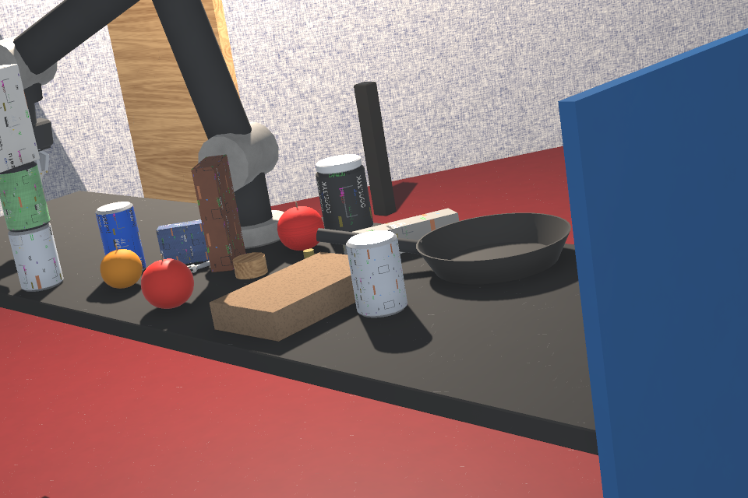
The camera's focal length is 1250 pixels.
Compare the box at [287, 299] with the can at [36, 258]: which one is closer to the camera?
box

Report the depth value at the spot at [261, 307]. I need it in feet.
5.8

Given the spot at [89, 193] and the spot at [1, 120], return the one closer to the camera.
spot at [1, 120]

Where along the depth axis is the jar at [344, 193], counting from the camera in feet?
7.2

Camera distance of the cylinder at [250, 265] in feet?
6.8

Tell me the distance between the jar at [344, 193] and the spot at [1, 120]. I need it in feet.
1.9

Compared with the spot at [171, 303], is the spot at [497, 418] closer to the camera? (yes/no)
yes

